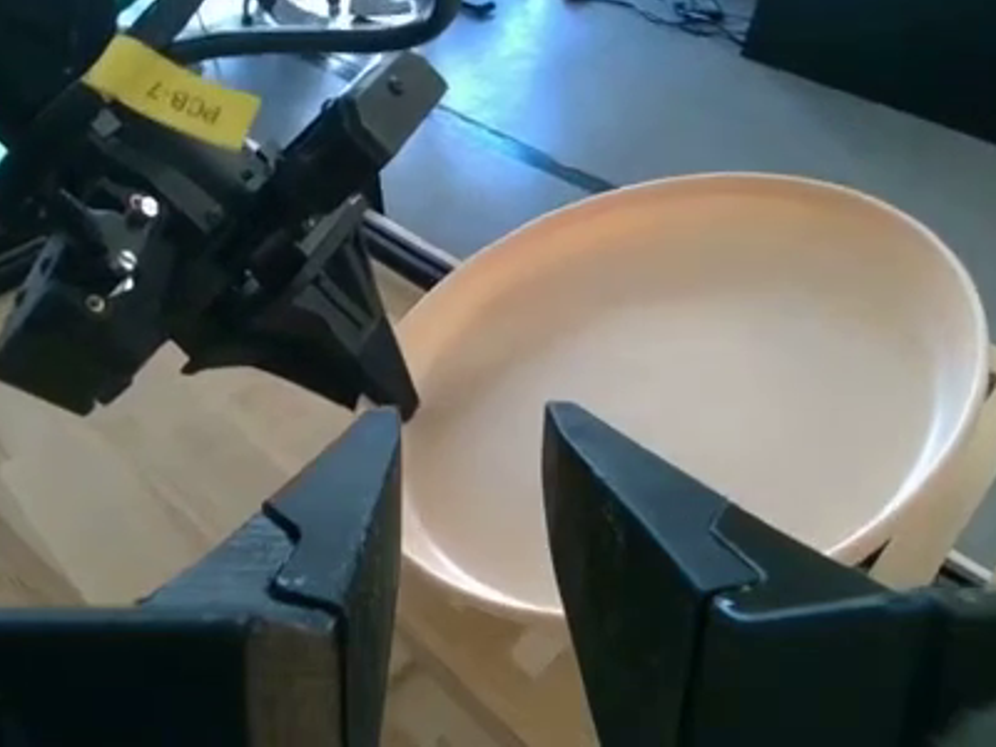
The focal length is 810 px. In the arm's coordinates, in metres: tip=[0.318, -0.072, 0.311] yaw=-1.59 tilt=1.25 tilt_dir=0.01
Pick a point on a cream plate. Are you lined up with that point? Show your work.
Cream plate: pixel (708, 389)
Going straight down, the gripper lands: below the picture
Offset right in the picture ≈ 0.078 m
Offset up in the picture ≈ 0.106 m
Picture right, in the arm's axes = (cos(yaw), sin(yaw)) = (cos(-1.59), sin(-1.59)) = (-0.019, -1.000)
Picture up, in the arm's axes = (-sin(yaw), cos(yaw)) = (1.000, -0.019)
Move = offset right × picture right + offset up × picture up = 0.078 × (-0.019, -1.000) + 0.106 × (1.000, -0.019) = (0.105, -0.080) m
New position = tip + move = (0.318, -0.072) + (0.105, -0.080) = (0.423, -0.152) m
Length of the move = √(0.105² + (-0.080)²) = 0.132 m
Lined up (within 0.02 m)? 0.132 ≥ 0.02, so no
